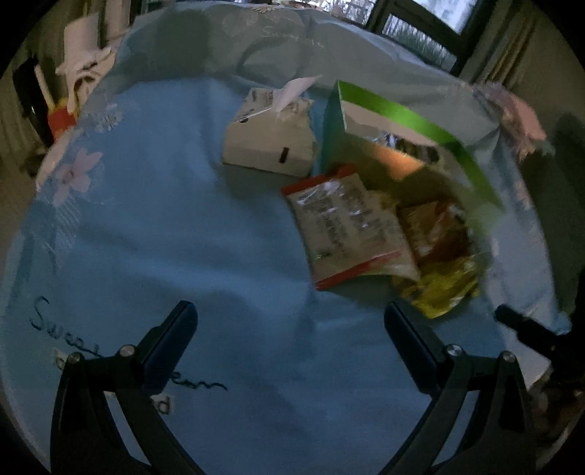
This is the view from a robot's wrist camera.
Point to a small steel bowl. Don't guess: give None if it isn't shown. None
Locate the yellow packet and estimate the distance from the camera (cm). Don't guess: give None if it isn't shown. (442, 289), 17.2 centimetres
Point to a brown packet. Don't guess: give None if it isn't shown. (439, 234)
Give the pixel coordinates of the green-walled box. Don't guess: give None if it isn't shown. (410, 121)
how far away is the point at (158, 86) from the camera in this shot
Give it in cm. Leave out the unit. 31.5
